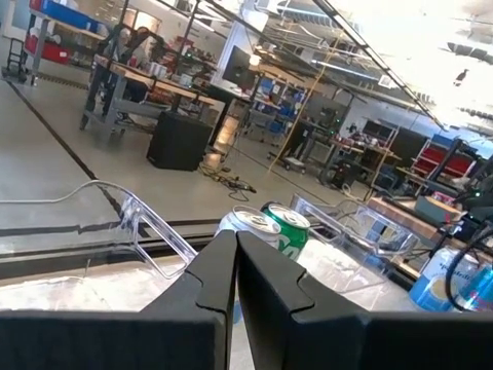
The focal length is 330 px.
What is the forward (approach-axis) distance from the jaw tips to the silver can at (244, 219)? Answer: 21 centimeters more.
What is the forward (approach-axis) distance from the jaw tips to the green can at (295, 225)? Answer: 26 centimeters more.
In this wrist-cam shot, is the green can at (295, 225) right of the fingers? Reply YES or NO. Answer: YES.
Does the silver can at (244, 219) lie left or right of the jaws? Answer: For the silver can at (244, 219), it's right.
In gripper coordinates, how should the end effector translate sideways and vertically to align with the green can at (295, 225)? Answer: Move the gripper 9 centimeters right and 12 centimeters down.
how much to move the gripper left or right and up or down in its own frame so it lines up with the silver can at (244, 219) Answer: It's 3 centimeters right and 9 centimeters down.
